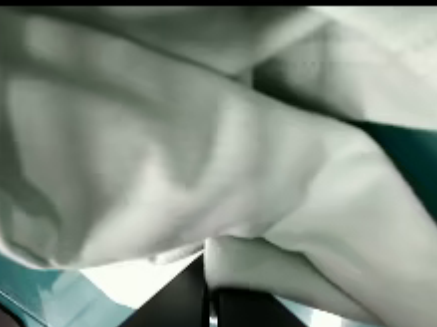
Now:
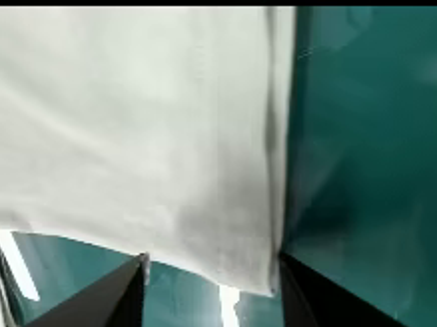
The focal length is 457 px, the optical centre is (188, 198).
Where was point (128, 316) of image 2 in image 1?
on the gripper
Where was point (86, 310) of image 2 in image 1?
on the gripper
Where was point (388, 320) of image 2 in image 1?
on the gripper
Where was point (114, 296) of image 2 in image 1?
on the gripper
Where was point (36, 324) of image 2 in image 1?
on the gripper
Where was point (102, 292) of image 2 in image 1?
on the gripper
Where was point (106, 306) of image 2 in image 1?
on the gripper
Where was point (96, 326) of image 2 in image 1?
on the gripper
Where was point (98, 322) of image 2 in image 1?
on the gripper
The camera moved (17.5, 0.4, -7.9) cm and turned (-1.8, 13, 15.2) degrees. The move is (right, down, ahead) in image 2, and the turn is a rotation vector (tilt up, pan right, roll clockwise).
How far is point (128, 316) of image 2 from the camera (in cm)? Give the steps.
In image 1: it moves with the camera, so can't triangulate
Depth by eye ≈ 14.2 cm
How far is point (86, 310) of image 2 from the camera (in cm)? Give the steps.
In image 1: it moves with the camera, so can't triangulate
Depth by eye ≈ 11.9 cm
